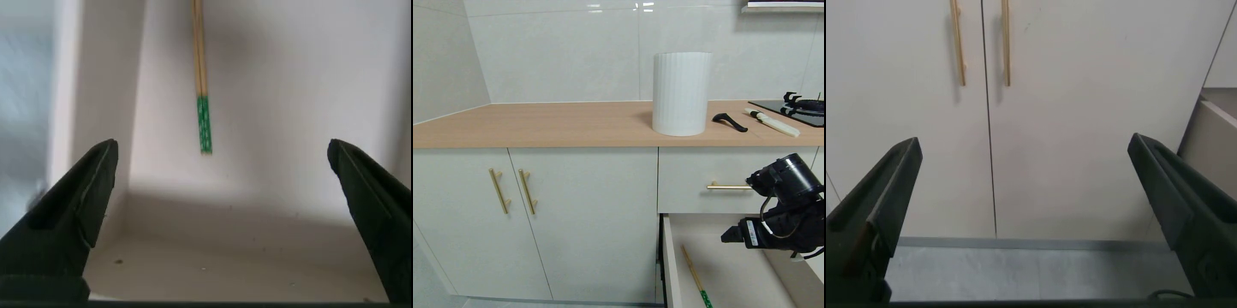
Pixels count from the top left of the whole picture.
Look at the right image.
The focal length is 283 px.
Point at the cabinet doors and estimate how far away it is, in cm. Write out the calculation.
Position in the image: (1075, 111)
Edges: (990, 120), (1188, 120)
Apparent size = 1188 − 990 = 198 px
True size ≈ 37.3 cm
Distance from the camera = focal length × true size / apparent size = 283 × 37.3 / 198 = 53.3 cm
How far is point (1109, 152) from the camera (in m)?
0.572
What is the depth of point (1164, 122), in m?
0.532
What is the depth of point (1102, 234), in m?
0.712
